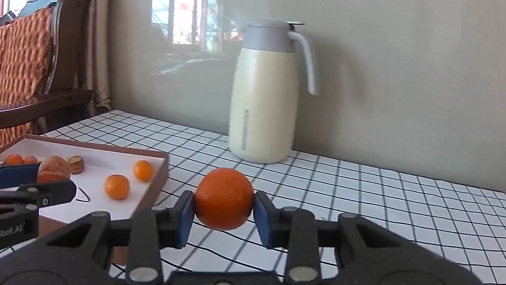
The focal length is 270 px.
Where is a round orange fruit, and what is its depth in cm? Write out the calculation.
Position in the image: (223, 197)
Opposite edges: (222, 229), (225, 167)
Size in pixels = √((225 − 222)² + (229 − 167)²) = 62 px
True size ≈ 3.2 cm
Distance = focal length × true size / size in pixels = 270 × 3.2 / 62 = 13.9 cm
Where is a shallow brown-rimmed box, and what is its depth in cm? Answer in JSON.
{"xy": [104, 161], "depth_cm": 45.6}
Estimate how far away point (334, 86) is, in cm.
56.2
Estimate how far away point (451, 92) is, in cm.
43.9
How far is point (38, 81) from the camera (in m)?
0.688
